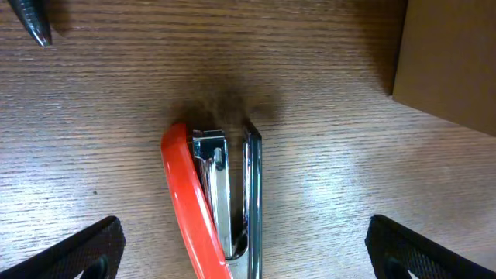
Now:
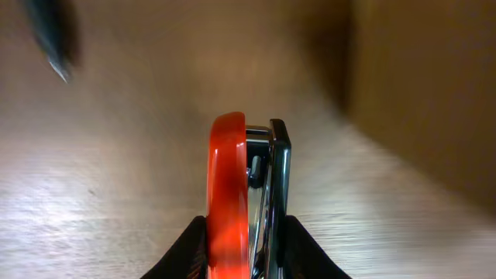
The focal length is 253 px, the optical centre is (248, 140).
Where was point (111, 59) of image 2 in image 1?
[108, 23]
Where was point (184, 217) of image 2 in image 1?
hidden
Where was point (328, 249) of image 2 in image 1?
[357, 230]
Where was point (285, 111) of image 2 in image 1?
[319, 82]
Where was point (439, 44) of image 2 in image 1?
out of view
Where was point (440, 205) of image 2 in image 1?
[469, 176]
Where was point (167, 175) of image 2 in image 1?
hidden
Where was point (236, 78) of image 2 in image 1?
[265, 44]
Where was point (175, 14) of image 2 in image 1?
out of view
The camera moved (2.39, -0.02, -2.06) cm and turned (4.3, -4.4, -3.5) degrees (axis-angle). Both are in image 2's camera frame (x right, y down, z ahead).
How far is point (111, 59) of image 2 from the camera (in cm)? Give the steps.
Same point in image 1: (108, 23)
Lens distortion: small
Corrected for the turn = (108, 23) rotated by (-4.3, 4.4, 3.5) degrees = (142, 42)
Disparity in x = 142 − 111 = 31 px
Pixels from centre = 142 − 248 = -106 px
Depth = (focal length × move right − pixels from centre × move ahead) / disparity = (253 × 2.39 − (-106) × (-2.06)) / 31 = (604.67 − 218.36) / 31 = 386.31 / 31 = 12.5 cm
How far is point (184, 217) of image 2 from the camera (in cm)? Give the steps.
Same point in image 1: hidden, so can't triangulate
Estimated depth ≈ 15.5 cm
